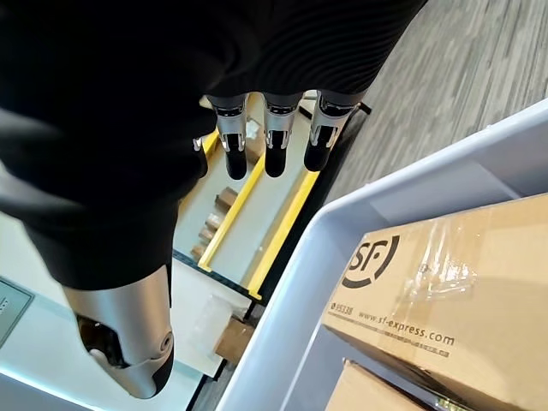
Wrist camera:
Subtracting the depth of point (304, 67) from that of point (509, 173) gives 0.103m.
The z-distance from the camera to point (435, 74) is 0.989m.
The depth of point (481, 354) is 0.159m.
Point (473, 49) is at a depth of 0.868m.
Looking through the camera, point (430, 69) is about 1.034m away.
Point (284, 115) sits 0.153m from the camera.
